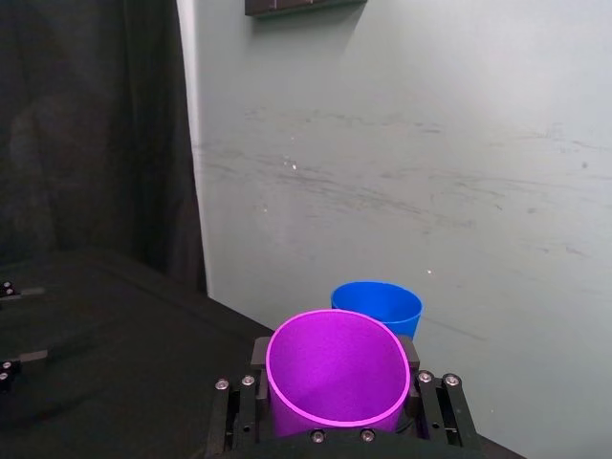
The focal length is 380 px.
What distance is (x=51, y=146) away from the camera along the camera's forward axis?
2.360 ft

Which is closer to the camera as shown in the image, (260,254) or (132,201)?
(132,201)

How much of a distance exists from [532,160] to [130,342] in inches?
23.77

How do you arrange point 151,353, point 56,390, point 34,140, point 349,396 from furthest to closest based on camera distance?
point 34,140
point 151,353
point 56,390
point 349,396

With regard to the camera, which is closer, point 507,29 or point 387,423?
point 387,423

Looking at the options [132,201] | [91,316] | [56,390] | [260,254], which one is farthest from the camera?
[260,254]

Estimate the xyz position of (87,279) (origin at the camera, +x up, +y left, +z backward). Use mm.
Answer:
(-88, 387, -664)

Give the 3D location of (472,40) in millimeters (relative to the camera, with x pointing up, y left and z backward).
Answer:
(275, -242, -540)

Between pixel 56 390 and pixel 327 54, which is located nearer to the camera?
pixel 56 390

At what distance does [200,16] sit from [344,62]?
1.429 ft

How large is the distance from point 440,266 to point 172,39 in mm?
748

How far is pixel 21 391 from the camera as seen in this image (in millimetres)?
404

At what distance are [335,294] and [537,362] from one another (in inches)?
19.10

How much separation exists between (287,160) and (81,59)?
1.448 feet

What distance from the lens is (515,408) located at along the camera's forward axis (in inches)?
24.43

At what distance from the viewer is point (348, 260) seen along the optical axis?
77.4cm

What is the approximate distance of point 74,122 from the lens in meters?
0.735

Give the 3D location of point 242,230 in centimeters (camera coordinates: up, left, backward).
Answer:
(-0.2, 16.2, -97.6)

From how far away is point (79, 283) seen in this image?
25.48 inches

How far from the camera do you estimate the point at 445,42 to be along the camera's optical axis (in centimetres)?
56.4

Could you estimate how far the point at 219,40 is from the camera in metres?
0.874

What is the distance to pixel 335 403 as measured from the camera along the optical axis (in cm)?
17.0

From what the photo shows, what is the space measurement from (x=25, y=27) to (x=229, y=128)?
16.48 inches
